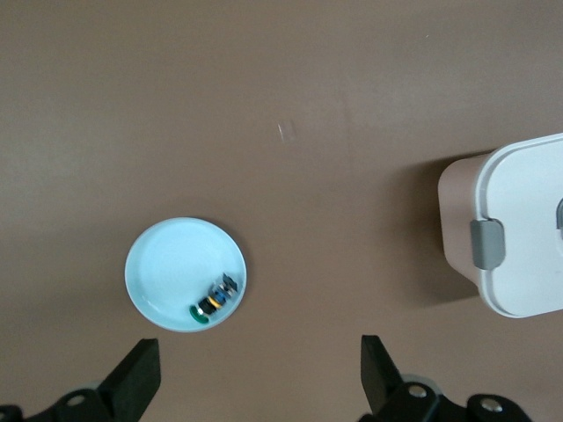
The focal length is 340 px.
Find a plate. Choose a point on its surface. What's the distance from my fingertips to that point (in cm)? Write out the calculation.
Where the fingertips would meet: at (262, 343), depth: about 16.4 cm
Plate: at (166, 264), depth: about 54.1 cm
Ahead = object depth - fingertip depth = 54.1 - 16.4 = 37.7 cm
Right of the fingertips: about -17.7 cm
Down from the fingertips: about 1.6 cm
Straight-line distance = sqrt(ahead^2 + right^2 + down^2) = sqrt(37.7^2 + (-17.7)^2 + 1.6^2) = 41.7 cm
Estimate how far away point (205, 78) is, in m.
0.505
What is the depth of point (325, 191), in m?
0.551
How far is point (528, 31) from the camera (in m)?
0.541
